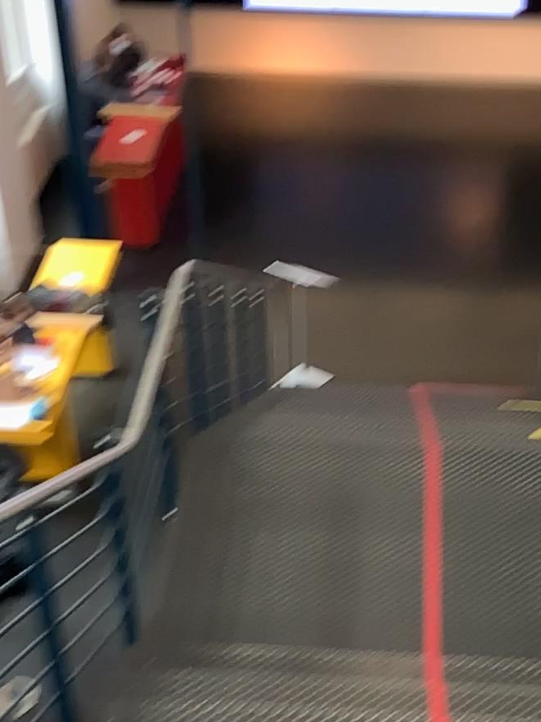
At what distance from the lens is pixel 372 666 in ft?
15.1

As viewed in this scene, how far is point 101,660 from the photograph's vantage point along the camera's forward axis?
4596mm

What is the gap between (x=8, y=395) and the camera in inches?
119

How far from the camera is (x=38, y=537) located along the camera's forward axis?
396 cm

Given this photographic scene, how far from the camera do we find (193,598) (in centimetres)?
492
